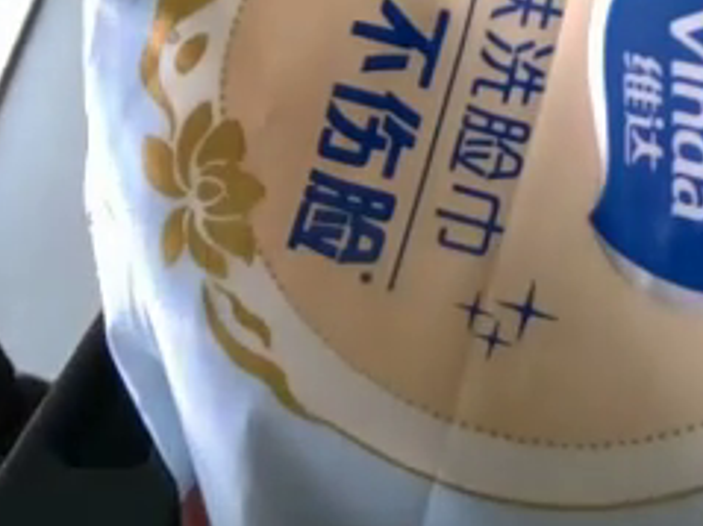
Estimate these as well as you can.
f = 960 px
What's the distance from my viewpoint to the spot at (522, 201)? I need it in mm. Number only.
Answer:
66
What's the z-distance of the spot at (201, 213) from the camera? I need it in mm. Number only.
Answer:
72
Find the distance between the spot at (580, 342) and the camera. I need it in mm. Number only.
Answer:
67
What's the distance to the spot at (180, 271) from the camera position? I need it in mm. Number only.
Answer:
74
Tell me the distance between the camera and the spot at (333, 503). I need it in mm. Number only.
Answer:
73
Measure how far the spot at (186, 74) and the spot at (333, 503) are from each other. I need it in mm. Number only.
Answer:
34
